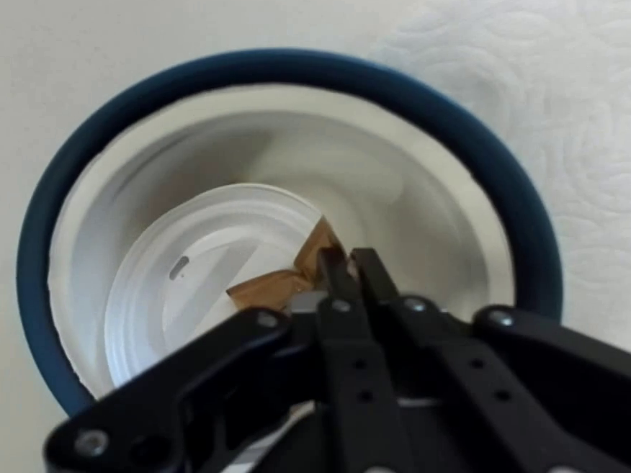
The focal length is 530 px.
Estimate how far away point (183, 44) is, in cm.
20.4
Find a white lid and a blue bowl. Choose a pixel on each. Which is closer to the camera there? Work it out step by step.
White lid: pixel (227, 237), depth ~ 18.9 cm
Blue bowl: pixel (509, 180), depth ~ 15.0 cm
Comparison: 15.0 < 18.9
Closer to the camera: blue bowl
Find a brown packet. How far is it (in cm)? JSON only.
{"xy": [266, 291], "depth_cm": 18.7}
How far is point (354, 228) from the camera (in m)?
0.183
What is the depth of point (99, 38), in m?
0.207
